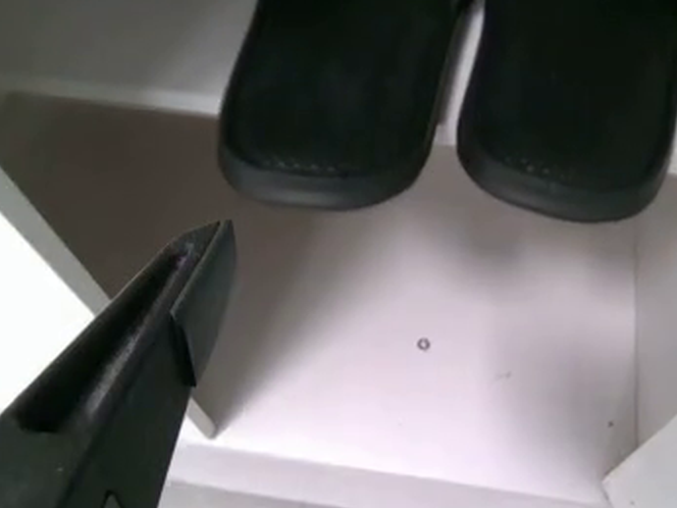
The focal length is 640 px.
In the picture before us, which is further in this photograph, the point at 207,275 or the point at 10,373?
the point at 10,373

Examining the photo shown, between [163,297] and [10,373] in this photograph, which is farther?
[10,373]

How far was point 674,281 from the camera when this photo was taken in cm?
33.9

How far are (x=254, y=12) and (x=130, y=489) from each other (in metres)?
0.215

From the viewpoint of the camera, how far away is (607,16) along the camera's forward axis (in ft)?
0.761

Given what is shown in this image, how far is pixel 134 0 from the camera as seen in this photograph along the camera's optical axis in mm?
290

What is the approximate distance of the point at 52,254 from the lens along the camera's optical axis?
9.81 inches

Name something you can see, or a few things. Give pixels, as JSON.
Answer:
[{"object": "slippers", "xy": [575, 79]}]

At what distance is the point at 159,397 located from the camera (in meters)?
0.101

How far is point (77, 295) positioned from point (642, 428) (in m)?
0.322

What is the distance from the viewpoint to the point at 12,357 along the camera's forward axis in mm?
342

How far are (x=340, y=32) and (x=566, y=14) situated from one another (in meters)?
0.087

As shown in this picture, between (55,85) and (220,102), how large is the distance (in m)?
0.072

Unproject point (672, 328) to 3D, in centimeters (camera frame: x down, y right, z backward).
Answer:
(4.2, 18.8, -33.8)

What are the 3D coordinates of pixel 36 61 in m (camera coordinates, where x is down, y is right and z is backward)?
(-0.078, -0.121, -0.282)

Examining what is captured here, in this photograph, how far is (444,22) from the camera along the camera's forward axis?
24.6 cm

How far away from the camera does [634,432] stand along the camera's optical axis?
14.90 inches
